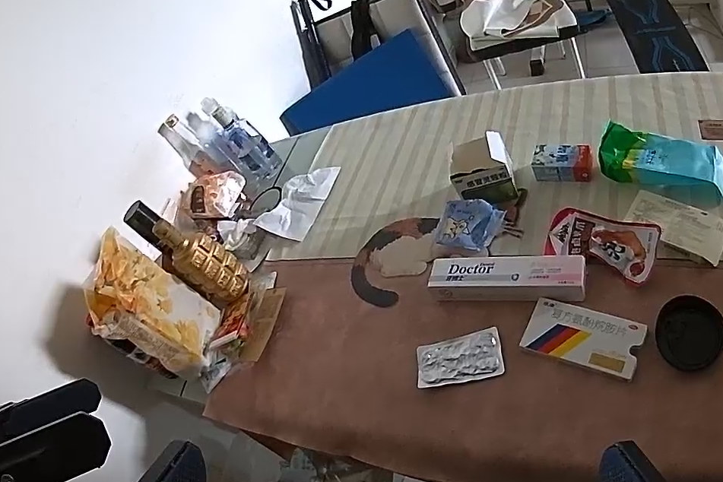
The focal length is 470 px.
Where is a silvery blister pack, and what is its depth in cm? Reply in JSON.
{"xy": [471, 357], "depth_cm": 58.6}
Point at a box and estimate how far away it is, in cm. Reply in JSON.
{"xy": [492, 278], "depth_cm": 60.2}
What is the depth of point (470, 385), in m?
0.568
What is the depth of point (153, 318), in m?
0.681
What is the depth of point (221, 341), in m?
0.751
